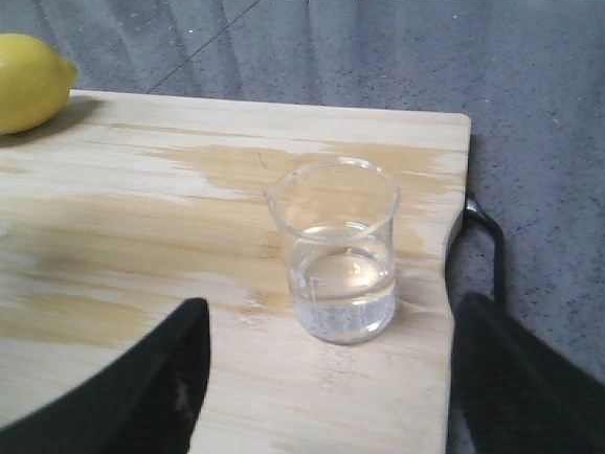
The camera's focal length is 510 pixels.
fingertip-to-wooden board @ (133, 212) lateral offset	left: 0.11 m
finger alignment to the lemon	left: 0.20 m, up: 0.02 m
the wooden board depth along approach from the fingertips	0.17 m
the lemon distance along gripper axis	0.25 m
